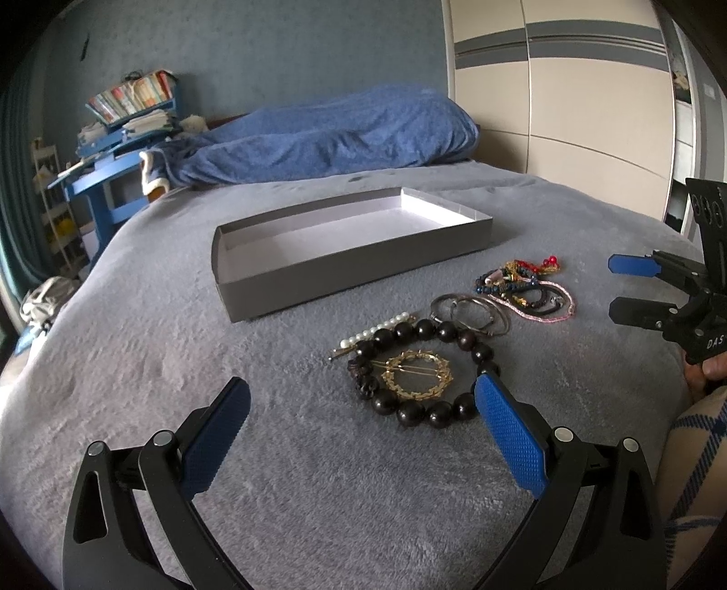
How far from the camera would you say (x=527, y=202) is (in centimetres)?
49.5

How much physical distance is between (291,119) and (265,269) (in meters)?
1.081

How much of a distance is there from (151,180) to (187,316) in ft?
2.989

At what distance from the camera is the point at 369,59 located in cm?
137.3

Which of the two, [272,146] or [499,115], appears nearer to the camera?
[272,146]

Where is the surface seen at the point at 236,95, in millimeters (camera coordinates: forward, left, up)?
(1260, 789, 1269)

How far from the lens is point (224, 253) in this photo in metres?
0.308

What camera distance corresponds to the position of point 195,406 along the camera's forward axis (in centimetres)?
13.9

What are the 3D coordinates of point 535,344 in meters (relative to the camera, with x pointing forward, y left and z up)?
(0.166, -0.118, -0.031)

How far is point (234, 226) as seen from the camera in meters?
0.335

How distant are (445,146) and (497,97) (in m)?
0.934

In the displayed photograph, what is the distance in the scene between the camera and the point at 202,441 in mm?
67

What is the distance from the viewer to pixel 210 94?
1.185 m

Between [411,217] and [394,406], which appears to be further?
[411,217]

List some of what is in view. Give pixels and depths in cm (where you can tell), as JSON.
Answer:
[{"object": "gold round clip", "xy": [418, 375], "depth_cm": 15.6}, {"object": "pearl hairpin", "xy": [369, 331], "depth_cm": 18.6}, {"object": "black bead bracelet", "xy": [409, 411]}, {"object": "shallow grey box", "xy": [318, 268], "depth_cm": 21.3}, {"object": "wardrobe", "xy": [568, 91]}, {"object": "rumpled blue blanket", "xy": [327, 136], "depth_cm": 93.4}]

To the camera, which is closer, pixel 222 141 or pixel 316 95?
pixel 222 141

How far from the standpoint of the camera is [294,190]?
628mm

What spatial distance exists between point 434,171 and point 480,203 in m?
0.394
